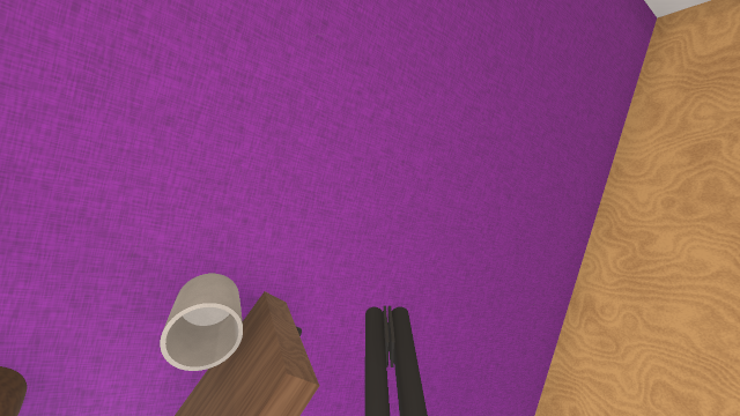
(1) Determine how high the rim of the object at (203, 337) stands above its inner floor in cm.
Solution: 5.3 centimeters
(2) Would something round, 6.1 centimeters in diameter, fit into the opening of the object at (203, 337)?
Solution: no
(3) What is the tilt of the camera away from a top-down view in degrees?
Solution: 28°
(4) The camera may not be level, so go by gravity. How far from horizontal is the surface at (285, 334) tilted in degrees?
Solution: 90°
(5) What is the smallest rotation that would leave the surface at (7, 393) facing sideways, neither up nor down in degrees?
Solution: 10°
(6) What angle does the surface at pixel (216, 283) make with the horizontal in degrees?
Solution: 89°
